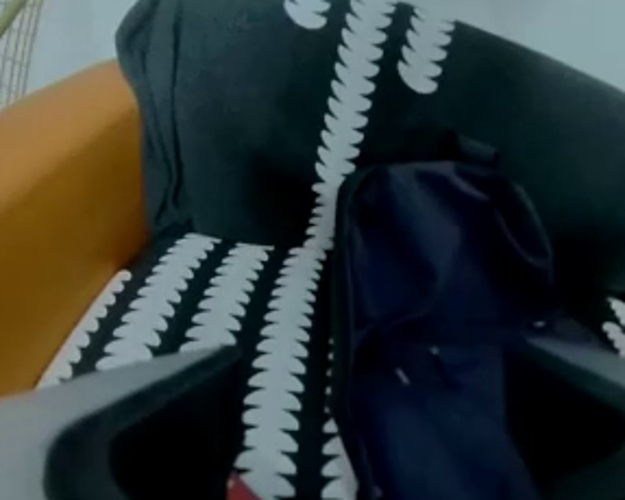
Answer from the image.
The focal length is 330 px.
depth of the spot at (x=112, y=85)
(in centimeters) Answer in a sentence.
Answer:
The distance between the lens and the spot at (x=112, y=85) is 30.5 cm.
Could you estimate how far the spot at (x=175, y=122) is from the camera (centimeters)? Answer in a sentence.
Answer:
The spot at (x=175, y=122) appears at a camera distance of 33.1 cm.
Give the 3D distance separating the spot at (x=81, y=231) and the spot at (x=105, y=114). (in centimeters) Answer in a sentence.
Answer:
In the real scene, the spot at (x=81, y=231) and the spot at (x=105, y=114) are separated by 11.7 cm, point to point.
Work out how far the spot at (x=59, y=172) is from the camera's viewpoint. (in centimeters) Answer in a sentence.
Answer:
The spot at (x=59, y=172) appears at a camera distance of 24.6 cm.
